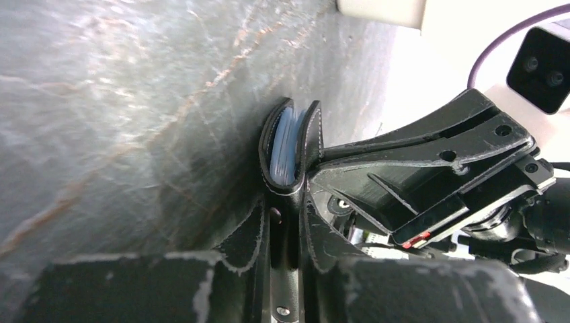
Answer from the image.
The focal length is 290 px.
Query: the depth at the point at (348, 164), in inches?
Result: 6.6 inches
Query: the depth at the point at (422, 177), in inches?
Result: 7.3 inches
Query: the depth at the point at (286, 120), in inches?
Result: 5.7 inches
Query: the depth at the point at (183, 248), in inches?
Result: 4.3 inches
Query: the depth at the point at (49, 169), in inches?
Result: 2.4 inches
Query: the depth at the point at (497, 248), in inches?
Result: 10.4 inches
